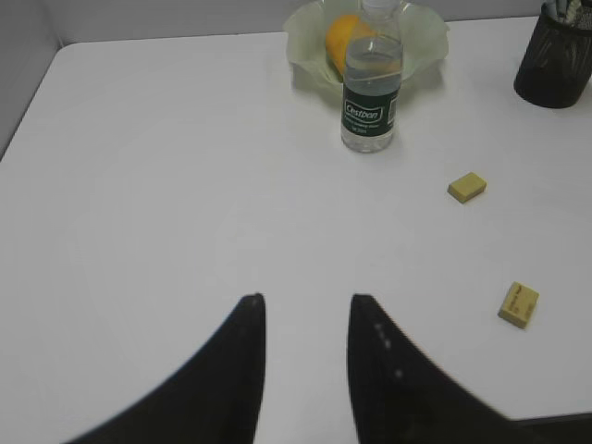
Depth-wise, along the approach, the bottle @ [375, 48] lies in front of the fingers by 0.349 metres.
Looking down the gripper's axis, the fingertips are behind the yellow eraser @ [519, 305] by 0.212 metres.
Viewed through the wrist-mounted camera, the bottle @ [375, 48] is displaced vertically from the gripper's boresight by 0.056 metres up.
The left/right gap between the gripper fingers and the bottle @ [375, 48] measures 0.069 metres right.
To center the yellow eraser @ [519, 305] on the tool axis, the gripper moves 0.174 metres right and 0.133 metres down.
